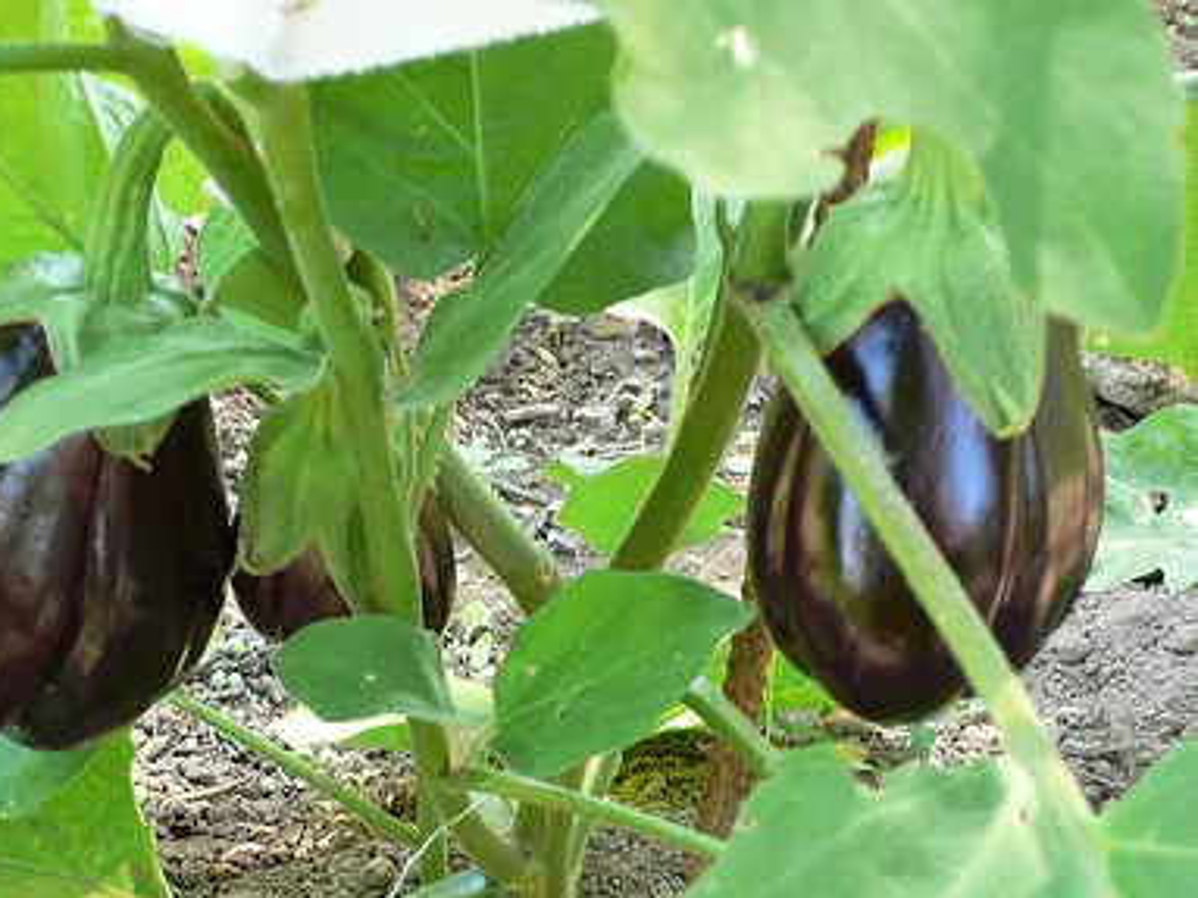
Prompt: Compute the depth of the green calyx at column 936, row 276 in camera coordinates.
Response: about 64.4 centimetres

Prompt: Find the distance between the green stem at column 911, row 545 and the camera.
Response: about 57.7 centimetres

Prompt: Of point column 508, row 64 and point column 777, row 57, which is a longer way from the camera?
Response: point column 508, row 64

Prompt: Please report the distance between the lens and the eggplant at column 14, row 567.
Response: about 69.9 centimetres

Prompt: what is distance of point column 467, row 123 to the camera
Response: about 74.4 centimetres

